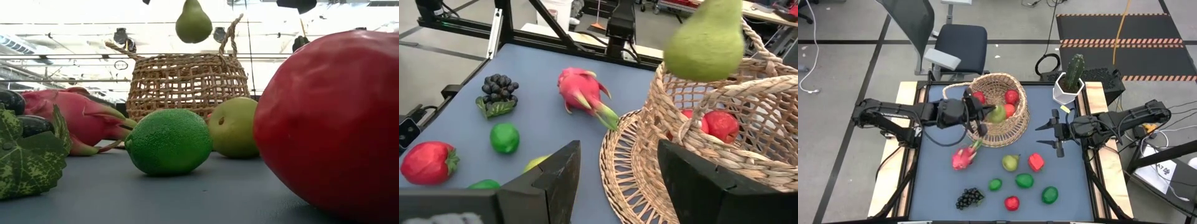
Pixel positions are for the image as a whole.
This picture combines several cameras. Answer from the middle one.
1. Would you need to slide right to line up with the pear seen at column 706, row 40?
yes
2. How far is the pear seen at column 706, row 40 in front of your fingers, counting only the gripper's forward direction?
11.5 centimeters
